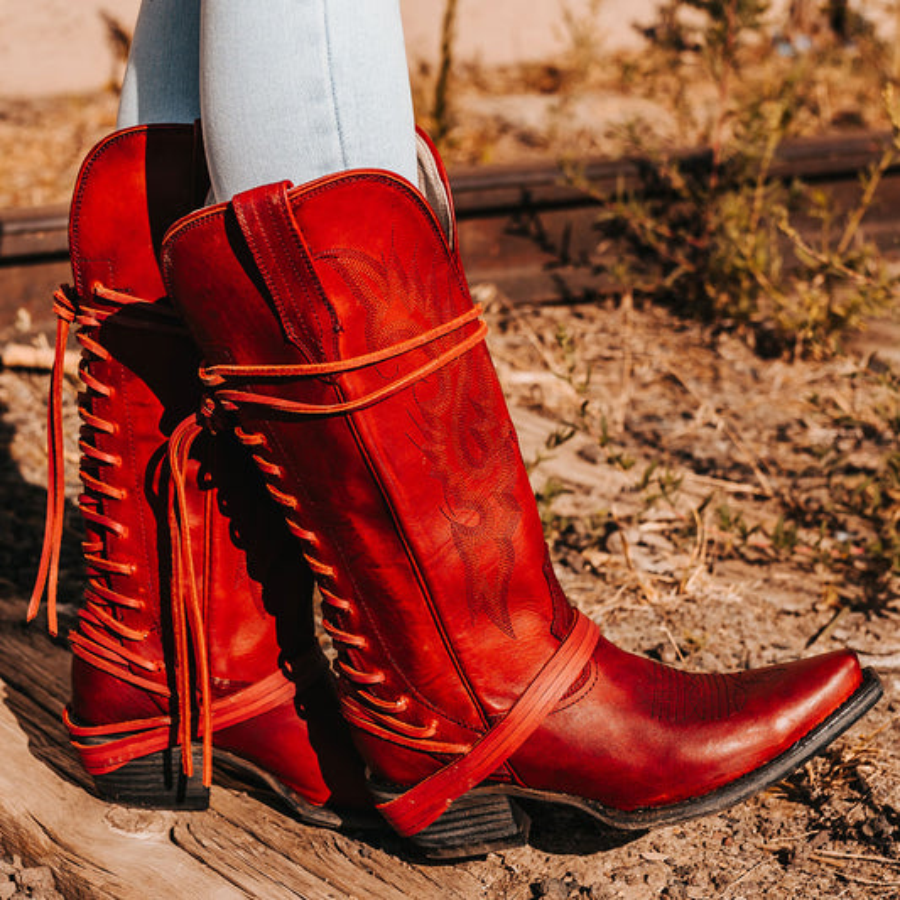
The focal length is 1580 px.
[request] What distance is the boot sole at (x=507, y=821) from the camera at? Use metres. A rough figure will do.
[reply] Somewhere near 0.93 metres.
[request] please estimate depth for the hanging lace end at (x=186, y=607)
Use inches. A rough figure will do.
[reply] Roughly 38 inches.
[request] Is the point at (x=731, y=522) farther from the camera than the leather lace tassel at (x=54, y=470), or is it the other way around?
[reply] The point at (x=731, y=522) is the more distant one.
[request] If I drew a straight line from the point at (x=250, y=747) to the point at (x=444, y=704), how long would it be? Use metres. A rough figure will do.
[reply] Straight line: 0.15 metres.
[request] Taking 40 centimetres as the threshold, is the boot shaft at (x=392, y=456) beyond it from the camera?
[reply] yes
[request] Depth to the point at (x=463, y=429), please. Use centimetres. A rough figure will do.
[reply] Around 89 centimetres.
